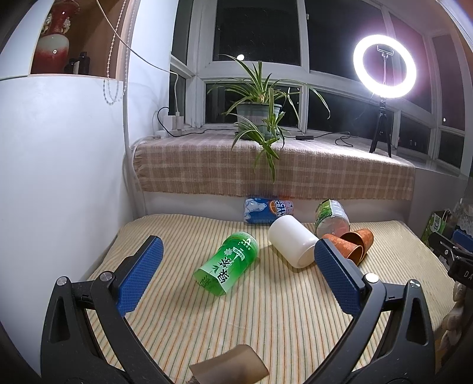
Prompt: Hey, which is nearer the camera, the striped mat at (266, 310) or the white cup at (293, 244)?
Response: The striped mat.

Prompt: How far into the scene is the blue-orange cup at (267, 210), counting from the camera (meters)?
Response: ~0.439 m.

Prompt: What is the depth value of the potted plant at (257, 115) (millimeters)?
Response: ~521 mm.

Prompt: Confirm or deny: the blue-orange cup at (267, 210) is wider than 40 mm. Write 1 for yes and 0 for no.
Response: 1

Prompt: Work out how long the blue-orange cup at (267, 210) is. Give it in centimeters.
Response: ~12.3 cm.

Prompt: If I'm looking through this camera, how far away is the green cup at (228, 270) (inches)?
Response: ~10.0 in.

